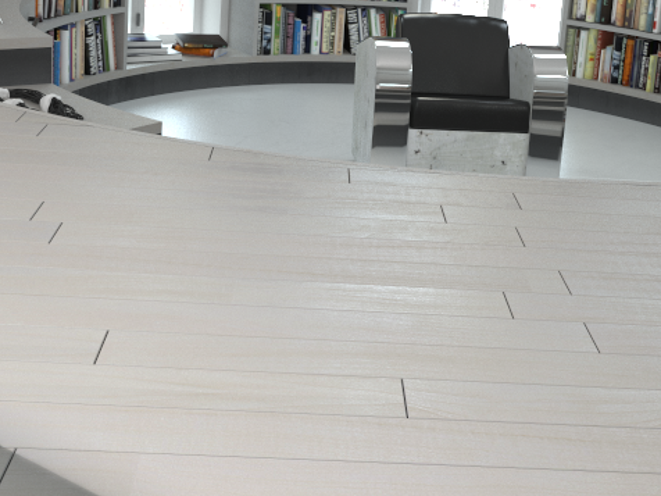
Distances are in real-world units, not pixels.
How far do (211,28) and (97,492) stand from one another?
19.7ft

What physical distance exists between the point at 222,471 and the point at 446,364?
1.60ft

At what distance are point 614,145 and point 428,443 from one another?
4.85 meters

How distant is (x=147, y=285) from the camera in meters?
2.24

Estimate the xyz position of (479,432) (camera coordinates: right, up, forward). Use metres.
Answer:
(0.21, -0.26, 1.79)

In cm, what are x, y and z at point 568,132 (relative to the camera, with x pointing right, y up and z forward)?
(128, 62, 654)

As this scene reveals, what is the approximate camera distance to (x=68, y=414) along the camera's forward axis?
1.77m

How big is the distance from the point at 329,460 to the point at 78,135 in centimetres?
172

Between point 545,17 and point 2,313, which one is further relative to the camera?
point 545,17

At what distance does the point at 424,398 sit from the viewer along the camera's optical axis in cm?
188

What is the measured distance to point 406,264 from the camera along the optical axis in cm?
243

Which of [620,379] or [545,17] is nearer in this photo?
[620,379]

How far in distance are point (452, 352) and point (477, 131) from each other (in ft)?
10.4

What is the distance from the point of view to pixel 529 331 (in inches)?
84.5

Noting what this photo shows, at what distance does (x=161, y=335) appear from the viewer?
2.04m

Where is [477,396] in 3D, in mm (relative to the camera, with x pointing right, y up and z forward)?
(223, -224, 1896)

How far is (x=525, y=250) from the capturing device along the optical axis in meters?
2.54

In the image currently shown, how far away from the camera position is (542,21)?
3179cm

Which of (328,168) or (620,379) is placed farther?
(328,168)

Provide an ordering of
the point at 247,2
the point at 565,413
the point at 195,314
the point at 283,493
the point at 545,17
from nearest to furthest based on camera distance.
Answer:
1. the point at 283,493
2. the point at 565,413
3. the point at 195,314
4. the point at 247,2
5. the point at 545,17

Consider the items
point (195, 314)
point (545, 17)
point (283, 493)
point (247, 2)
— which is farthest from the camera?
point (545, 17)

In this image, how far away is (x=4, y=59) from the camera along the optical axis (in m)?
4.38

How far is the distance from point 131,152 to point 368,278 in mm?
966
